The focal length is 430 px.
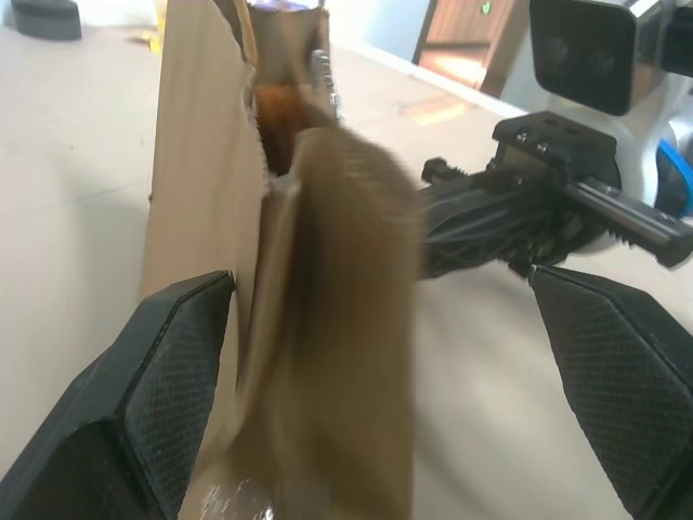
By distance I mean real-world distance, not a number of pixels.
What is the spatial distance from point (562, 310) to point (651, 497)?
0.036 meters

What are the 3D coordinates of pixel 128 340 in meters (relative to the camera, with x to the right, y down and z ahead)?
(-0.034, 0.013, 0.067)

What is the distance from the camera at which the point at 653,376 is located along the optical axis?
63 mm

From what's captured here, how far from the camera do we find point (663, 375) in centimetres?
6.1

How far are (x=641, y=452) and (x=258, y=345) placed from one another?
0.232ft

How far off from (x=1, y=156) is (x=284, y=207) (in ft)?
1.038

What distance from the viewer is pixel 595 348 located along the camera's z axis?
0.077m

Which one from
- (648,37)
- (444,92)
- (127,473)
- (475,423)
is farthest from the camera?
(444,92)

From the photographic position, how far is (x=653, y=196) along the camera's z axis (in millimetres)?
169

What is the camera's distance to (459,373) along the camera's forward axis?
0.223 m

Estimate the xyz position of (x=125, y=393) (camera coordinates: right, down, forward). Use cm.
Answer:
(-3.0, 1.8, 5.8)

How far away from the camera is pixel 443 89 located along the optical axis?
0.715 metres

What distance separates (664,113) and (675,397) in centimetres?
14.2

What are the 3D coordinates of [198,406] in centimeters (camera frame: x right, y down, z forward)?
(-2.7, 2.6, 7.6)

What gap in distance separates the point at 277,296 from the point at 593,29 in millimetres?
137

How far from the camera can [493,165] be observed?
18.1 cm

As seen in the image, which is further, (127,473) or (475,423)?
(475,423)

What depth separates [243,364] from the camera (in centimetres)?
9.3

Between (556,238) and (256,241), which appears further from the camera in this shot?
(556,238)

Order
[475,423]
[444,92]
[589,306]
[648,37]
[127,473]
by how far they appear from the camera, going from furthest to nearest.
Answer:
[444,92]
[475,423]
[648,37]
[589,306]
[127,473]

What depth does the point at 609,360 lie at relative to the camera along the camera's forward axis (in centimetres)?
7.3

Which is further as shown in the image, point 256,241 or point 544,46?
point 544,46

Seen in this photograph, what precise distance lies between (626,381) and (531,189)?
10.5 centimetres
